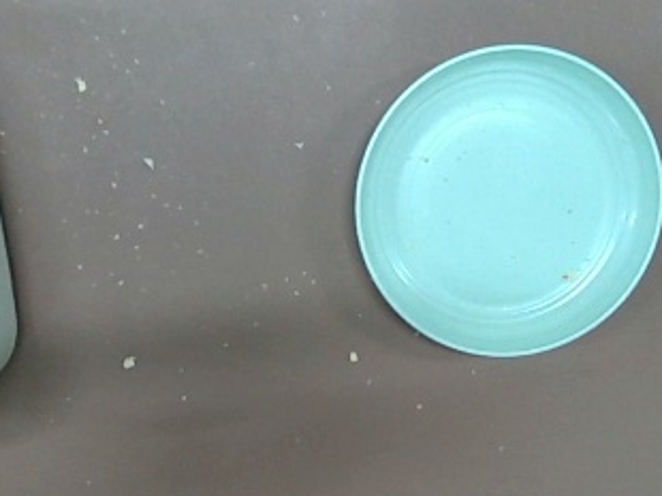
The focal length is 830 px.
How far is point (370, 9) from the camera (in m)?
0.528
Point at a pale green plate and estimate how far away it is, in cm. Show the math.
Pixel: (513, 202)
Edges: (510, 45), (510, 355)
Size in the image = 355 − 45 = 310 px
Physical size ≈ 20.0 cm
Depth = focal length × physical size / size in the image = 830 × 20.0 / 310 = 53.5 cm
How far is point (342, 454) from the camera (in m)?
0.574
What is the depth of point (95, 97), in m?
0.533
